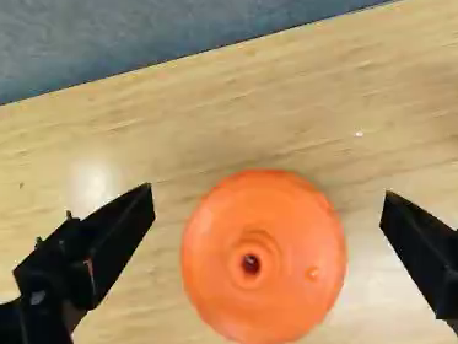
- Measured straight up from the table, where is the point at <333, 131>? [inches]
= 0.0
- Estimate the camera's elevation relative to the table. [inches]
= 13.1
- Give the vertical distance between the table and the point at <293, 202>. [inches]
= 8.2
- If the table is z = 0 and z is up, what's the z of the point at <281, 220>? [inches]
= 8.3
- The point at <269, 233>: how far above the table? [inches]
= 8.4
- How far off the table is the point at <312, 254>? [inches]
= 8.2
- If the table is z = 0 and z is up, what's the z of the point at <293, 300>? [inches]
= 8.2
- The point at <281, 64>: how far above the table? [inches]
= 0.0
